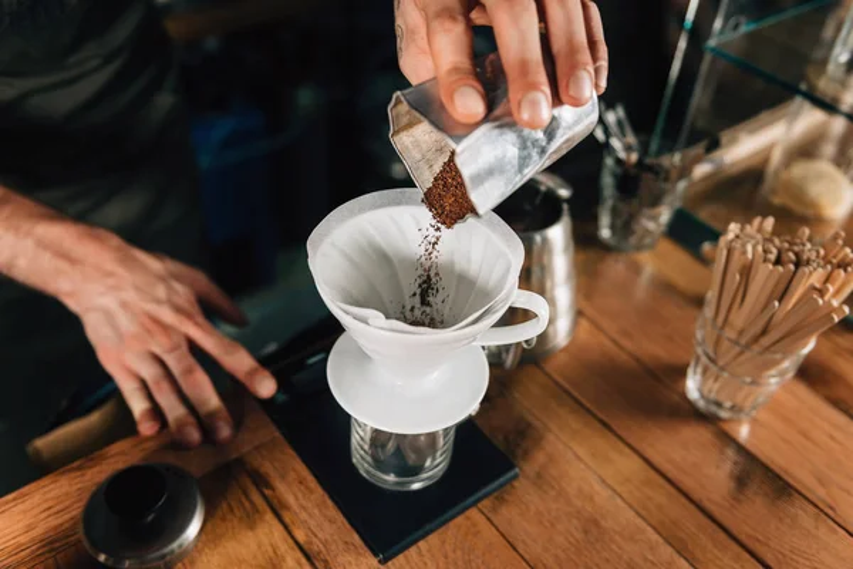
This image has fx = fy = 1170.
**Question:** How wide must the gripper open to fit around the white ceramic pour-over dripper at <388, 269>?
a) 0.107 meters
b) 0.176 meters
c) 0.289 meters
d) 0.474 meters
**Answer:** a)

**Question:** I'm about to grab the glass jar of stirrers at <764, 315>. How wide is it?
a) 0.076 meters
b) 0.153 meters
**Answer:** a)

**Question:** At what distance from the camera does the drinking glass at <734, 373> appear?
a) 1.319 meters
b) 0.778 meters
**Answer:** b)

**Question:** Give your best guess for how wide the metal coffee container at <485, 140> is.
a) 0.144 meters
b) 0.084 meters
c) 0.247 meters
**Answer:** b)

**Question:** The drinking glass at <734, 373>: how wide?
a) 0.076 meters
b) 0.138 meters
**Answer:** a)

